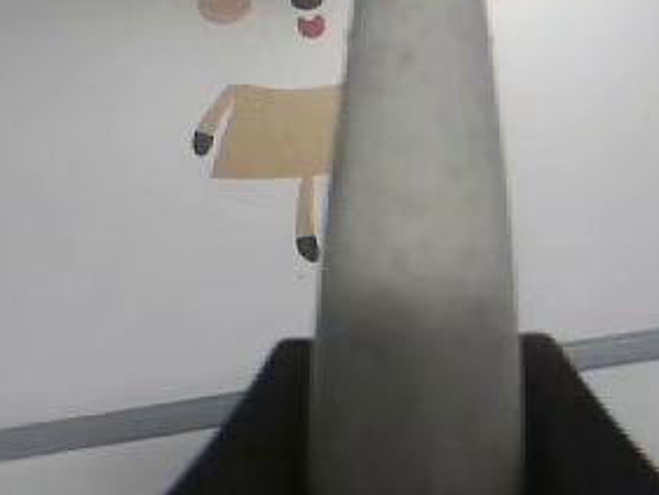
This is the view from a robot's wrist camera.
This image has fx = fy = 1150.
### I want to know how far the surface at (320, 57) is from the camera. (Unit: centimetres)
About 29.9 centimetres.

### Judging by depth only, is the surface at (352, 453) nearer to the viewer than the surface at (263, 116)? Answer yes or no.
Yes.

### Is the distance from the camera to the surface at (519, 12) greater than the distance to the surface at (491, 468)? Answer yes or no.
Yes.

### From the camera, how far is the surface at (503, 371) in centimetres?
About 9.6 centimetres.

